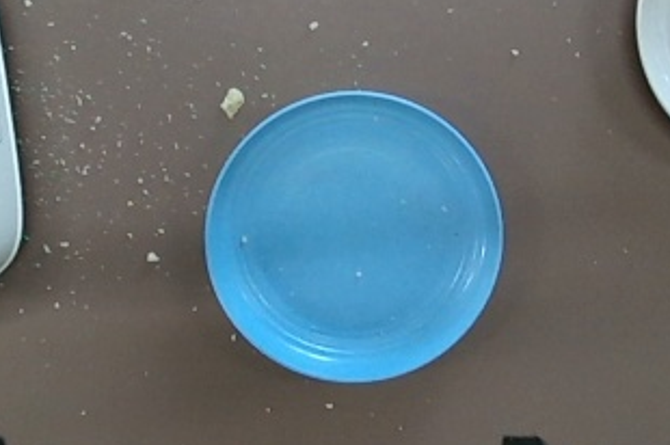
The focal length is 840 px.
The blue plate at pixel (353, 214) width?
about 19.7 cm
